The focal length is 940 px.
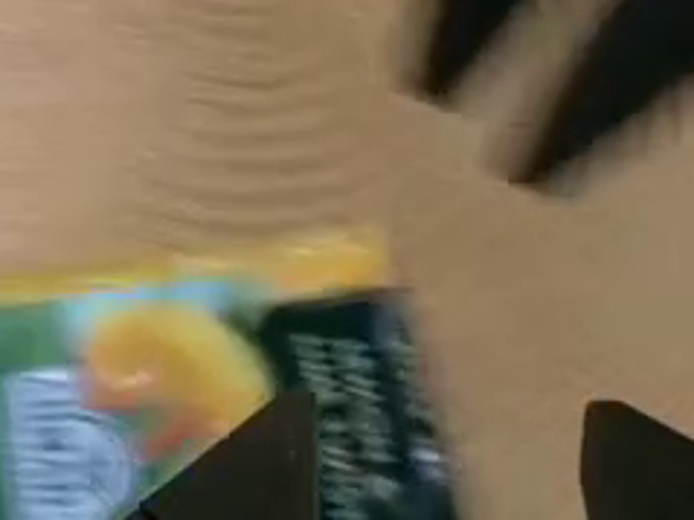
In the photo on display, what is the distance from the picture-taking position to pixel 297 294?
15.8 centimetres

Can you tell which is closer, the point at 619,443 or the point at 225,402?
the point at 619,443

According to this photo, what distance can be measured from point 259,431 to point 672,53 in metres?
0.068

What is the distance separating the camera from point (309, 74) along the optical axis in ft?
0.570

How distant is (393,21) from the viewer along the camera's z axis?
0.182m

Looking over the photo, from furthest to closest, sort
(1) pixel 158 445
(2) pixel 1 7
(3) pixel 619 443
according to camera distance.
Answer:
(2) pixel 1 7
(1) pixel 158 445
(3) pixel 619 443

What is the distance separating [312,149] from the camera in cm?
16.9

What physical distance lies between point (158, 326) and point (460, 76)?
6.2cm

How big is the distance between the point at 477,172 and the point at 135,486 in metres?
0.083

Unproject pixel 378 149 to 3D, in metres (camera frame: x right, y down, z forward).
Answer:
(0.006, -0.020, 0.172)

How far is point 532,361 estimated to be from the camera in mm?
166

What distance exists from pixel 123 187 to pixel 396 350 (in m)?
0.053

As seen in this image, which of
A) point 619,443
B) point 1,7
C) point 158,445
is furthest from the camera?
point 1,7

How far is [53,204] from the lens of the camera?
15.5cm

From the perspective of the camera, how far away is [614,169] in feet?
0.599

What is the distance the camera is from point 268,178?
0.165m

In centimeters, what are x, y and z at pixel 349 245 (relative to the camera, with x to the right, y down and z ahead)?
(0.1, -0.2, 16.4)

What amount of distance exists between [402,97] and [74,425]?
0.083m

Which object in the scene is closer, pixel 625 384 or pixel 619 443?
pixel 619 443

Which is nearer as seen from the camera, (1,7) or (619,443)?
(619,443)

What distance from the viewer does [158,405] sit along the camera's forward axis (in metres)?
0.146

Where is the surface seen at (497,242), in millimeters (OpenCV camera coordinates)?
(28, -3, 172)
